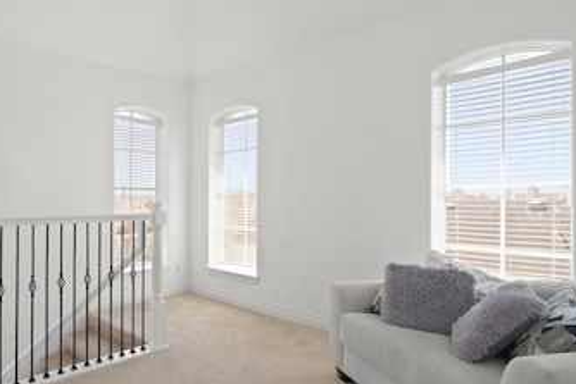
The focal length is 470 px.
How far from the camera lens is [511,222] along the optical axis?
393cm

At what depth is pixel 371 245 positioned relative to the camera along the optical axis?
4.46 m

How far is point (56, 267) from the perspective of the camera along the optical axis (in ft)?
14.7

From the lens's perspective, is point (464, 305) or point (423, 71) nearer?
point (464, 305)

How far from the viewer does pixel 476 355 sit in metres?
2.39

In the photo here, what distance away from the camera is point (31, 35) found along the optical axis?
425 centimetres

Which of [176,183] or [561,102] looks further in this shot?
[176,183]

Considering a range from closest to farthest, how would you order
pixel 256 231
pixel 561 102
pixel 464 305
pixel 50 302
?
pixel 464 305, pixel 561 102, pixel 50 302, pixel 256 231

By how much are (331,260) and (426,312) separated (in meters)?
1.85

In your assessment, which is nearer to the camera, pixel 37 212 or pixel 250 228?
pixel 37 212

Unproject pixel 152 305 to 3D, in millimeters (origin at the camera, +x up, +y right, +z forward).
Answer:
(-926, -1109, 3636)

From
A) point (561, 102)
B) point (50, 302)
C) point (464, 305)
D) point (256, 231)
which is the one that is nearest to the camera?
point (464, 305)

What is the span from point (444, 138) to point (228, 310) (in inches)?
109

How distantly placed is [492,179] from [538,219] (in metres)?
0.42

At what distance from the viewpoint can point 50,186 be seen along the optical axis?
178 inches

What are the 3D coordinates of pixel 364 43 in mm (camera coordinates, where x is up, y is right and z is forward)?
(1345, 634, 4563)

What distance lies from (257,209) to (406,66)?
2099 mm

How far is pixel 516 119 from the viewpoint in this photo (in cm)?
391

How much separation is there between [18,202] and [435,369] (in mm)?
3875

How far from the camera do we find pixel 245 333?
4.37 m

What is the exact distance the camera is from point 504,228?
3952 millimetres

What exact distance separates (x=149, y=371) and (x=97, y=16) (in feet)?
11.4

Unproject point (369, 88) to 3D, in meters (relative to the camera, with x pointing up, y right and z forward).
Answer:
(0.93, 0.67, 4.52)
